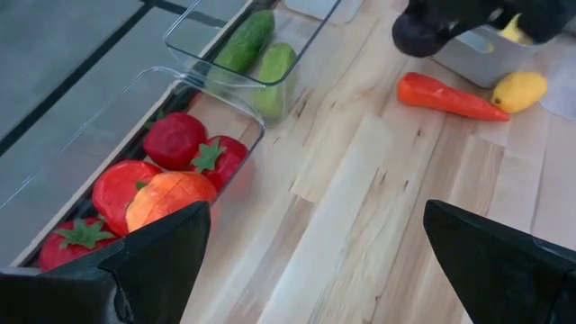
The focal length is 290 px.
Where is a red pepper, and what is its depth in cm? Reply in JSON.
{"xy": [423, 93], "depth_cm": 36.8}
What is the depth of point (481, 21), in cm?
26.5
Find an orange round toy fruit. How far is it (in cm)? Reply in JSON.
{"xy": [175, 189], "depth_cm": 24.0}
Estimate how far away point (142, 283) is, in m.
0.068
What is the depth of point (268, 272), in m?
0.310
